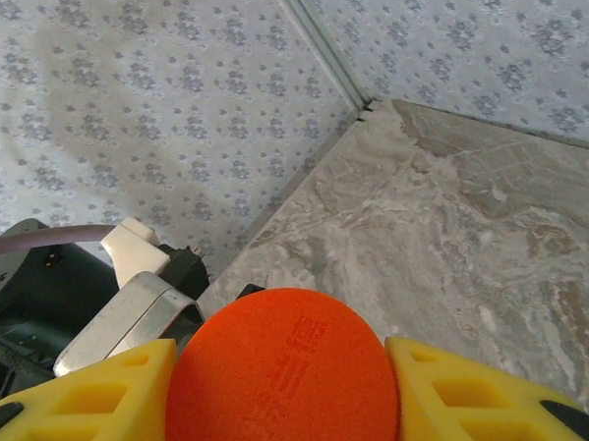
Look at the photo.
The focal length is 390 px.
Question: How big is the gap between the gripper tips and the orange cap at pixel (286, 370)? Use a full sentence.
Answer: The orange cap at pixel (286, 370) is located 0.014 m from the end effector's fingertips.

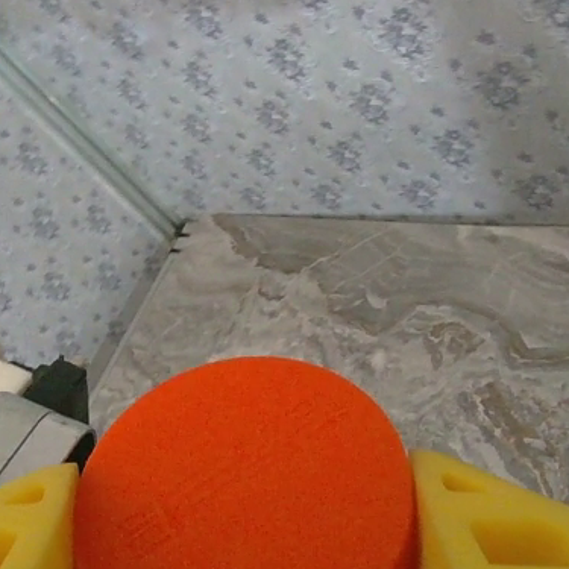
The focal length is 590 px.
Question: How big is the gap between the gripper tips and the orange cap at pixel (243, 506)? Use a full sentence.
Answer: The orange cap at pixel (243, 506) is located 0.015 m from the end effector's fingertips.

